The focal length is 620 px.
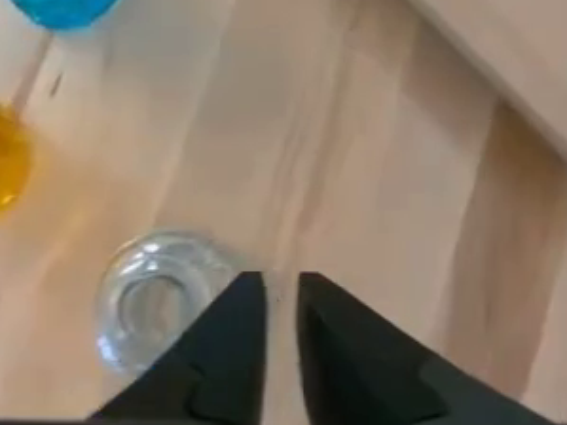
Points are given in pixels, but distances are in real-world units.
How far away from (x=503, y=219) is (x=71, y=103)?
8.52 inches

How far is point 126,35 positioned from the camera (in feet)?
1.018

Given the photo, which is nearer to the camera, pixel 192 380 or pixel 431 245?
pixel 192 380

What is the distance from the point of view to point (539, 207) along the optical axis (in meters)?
0.283

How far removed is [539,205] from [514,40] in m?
0.077

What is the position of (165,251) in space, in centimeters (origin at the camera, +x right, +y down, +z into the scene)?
(-4.2, 1.4, 21.4)

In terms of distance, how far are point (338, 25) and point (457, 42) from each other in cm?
6.9

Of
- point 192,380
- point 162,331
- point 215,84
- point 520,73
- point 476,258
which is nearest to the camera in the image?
point 192,380

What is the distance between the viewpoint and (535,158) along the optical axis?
0.940 ft

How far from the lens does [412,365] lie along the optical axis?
0.073 meters

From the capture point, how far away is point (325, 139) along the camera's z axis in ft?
0.966

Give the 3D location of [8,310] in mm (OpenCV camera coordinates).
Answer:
(-135, 48, 293)

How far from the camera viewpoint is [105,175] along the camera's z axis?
0.983 ft

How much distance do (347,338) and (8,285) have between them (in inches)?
10.20

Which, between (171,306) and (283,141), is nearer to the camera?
(171,306)

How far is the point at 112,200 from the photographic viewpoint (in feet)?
0.975

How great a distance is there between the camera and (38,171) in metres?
0.302

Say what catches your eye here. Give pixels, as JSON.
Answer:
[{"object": "clear vase", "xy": [156, 296]}]
